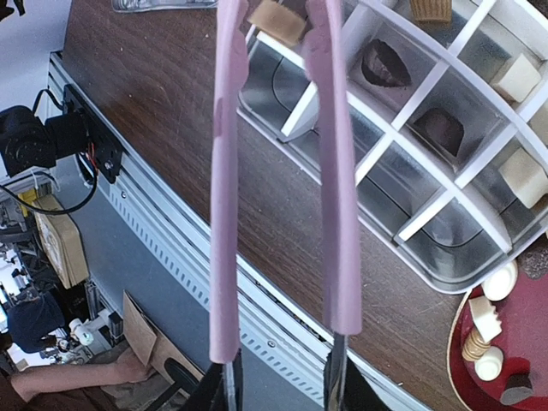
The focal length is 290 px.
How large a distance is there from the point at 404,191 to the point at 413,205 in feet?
0.040

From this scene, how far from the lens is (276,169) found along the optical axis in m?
0.232

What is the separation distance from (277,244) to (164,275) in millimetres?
217

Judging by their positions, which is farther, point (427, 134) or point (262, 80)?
point (262, 80)

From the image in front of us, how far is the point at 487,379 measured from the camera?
0.176 meters

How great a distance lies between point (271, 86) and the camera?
18.1 cm

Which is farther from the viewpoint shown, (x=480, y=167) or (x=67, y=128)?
(x=67, y=128)

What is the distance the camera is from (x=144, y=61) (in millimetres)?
266

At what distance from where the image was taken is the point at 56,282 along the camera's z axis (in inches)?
81.76

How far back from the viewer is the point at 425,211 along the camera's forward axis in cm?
13.4

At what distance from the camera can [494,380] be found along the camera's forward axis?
0.606ft

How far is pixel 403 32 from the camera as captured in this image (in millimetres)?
115

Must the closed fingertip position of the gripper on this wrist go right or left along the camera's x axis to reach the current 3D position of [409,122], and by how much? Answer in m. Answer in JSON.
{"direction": "right", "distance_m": 0.069}

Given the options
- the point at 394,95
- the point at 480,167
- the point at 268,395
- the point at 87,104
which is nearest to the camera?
the point at 480,167

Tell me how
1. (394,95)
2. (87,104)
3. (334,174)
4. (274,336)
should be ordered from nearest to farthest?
(334,174), (394,95), (274,336), (87,104)

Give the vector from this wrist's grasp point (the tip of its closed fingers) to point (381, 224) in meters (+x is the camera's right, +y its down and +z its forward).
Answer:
(0.055, -0.043, 0.061)

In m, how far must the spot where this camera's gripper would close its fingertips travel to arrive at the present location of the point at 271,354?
0.273

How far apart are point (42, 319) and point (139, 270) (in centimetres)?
240.3

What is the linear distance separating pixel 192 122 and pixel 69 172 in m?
0.395

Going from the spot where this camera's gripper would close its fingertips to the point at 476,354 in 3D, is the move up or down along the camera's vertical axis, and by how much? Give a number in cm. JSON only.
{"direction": "down", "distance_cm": 6.7}

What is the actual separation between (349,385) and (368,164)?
10.5 centimetres

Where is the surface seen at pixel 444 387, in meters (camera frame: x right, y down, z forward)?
(0.170, 0.188, 0.221)

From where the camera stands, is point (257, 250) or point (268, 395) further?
point (268, 395)

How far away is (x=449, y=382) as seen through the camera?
217mm

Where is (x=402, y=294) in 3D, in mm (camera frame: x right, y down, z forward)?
(100, 74, 213)

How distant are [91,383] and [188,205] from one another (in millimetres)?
694

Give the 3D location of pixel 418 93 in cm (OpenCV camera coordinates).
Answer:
(6.4, -5.0, 11.5)
